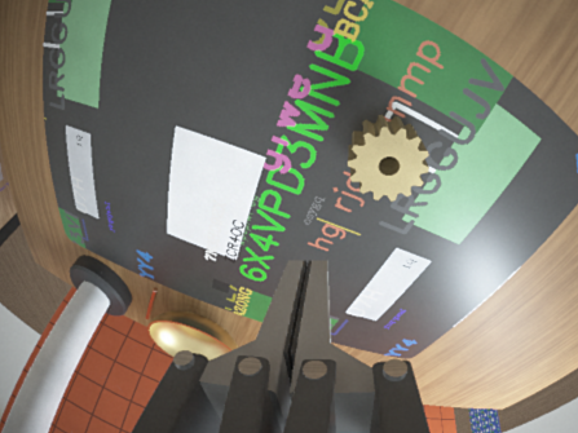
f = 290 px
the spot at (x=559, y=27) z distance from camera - 8.8 centimetres
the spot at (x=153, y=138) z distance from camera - 18.5 centimetres
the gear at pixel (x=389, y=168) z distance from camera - 15.2 centimetres
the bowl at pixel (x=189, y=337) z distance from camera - 33.7 centimetres
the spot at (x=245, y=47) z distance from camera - 14.1 centimetres
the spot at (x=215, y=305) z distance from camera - 28.7 centimetres
